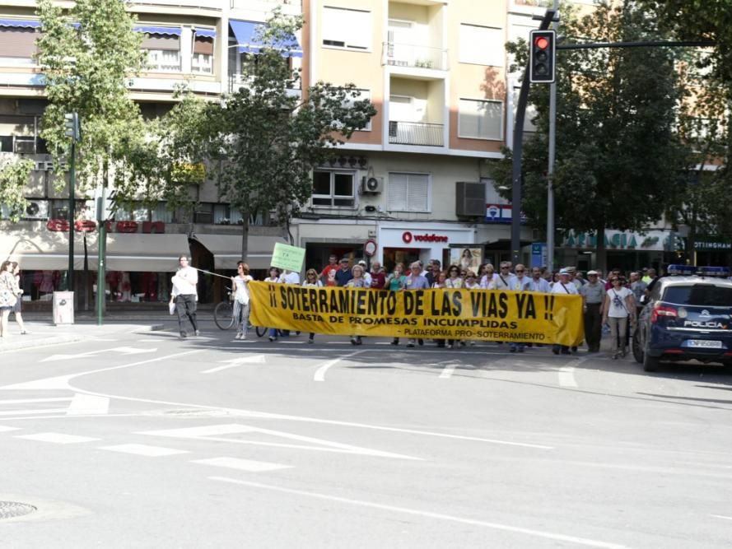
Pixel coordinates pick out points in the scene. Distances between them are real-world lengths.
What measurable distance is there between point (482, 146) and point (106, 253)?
50.8ft

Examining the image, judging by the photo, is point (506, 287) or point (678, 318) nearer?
point (678, 318)

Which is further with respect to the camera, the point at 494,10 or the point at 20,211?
the point at 494,10

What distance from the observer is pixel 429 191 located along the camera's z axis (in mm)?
46614

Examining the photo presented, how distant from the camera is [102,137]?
3898 centimetres

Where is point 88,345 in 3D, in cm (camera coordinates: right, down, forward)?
(-579, 148, 2454)

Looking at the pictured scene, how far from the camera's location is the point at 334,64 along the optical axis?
147ft

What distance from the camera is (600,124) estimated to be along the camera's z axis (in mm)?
43523

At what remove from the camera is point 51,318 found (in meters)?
37.8

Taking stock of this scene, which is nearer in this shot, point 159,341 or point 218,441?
point 218,441

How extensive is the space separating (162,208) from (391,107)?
9.91m

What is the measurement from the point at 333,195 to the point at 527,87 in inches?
764

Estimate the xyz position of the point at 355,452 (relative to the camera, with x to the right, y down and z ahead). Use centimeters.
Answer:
(-9, 147, 971)

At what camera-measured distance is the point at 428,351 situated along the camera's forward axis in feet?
77.9

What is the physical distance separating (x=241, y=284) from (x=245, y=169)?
13963 millimetres

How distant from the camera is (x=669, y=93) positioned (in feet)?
139

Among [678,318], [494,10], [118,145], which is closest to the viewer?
[678,318]

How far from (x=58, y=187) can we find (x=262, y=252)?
25.1ft

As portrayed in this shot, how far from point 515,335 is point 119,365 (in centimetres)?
909

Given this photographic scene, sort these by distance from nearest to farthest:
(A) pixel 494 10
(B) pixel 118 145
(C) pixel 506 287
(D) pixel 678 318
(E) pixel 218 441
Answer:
1. (E) pixel 218 441
2. (D) pixel 678 318
3. (C) pixel 506 287
4. (B) pixel 118 145
5. (A) pixel 494 10

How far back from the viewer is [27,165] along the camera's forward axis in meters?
39.0

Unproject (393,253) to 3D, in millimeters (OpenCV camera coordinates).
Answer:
(1062, -804, 45933)

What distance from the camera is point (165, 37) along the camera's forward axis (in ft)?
139
